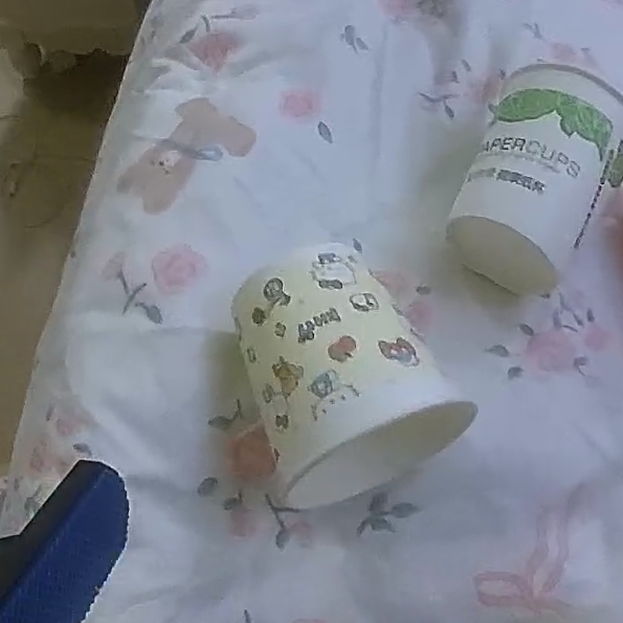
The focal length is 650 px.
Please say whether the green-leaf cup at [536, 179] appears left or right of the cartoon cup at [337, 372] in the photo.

Right.

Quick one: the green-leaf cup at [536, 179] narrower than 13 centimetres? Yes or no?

Yes.

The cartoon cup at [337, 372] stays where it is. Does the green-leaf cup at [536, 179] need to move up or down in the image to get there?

Down.

